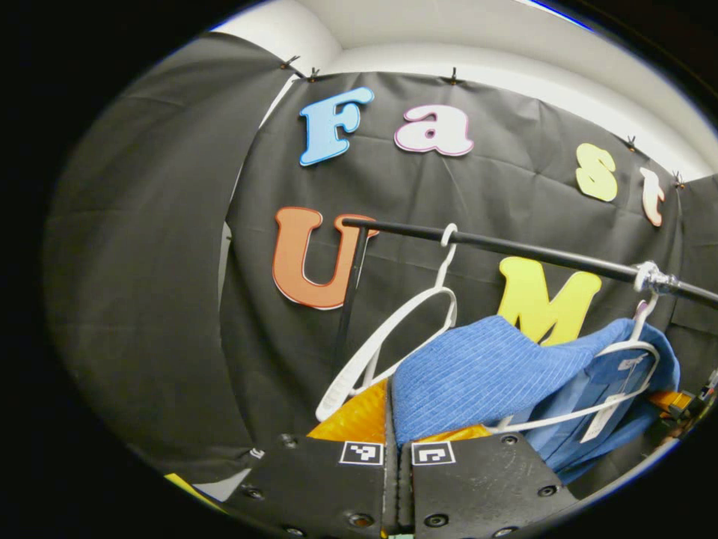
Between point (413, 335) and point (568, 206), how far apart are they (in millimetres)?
584

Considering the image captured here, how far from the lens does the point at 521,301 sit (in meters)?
0.476

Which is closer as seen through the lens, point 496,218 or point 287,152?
point 496,218

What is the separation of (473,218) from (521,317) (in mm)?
307

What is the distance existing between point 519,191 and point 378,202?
373 mm

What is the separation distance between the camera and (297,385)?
26.96 inches

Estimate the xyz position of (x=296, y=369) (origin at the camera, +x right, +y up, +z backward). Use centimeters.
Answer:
(-20.8, -34.8, -67.3)

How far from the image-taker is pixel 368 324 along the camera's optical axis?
23.02 inches

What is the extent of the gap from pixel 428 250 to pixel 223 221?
22.84 inches

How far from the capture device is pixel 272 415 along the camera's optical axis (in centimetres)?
74.0

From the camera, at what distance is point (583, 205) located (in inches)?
16.51

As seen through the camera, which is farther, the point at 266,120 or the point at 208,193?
the point at 266,120

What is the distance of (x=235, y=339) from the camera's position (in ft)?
2.376

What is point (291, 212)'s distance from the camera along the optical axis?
635 millimetres

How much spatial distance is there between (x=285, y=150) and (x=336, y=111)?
0.724 ft

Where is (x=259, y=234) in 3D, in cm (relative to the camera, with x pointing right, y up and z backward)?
(-29.4, 11.4, -65.4)

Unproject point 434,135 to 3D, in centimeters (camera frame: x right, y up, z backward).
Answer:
(18.9, 42.9, -54.5)

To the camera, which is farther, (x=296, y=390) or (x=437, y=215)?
(x=296, y=390)

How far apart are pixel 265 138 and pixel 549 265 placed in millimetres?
953

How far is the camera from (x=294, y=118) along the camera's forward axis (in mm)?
650

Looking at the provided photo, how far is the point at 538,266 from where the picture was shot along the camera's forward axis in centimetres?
45.7
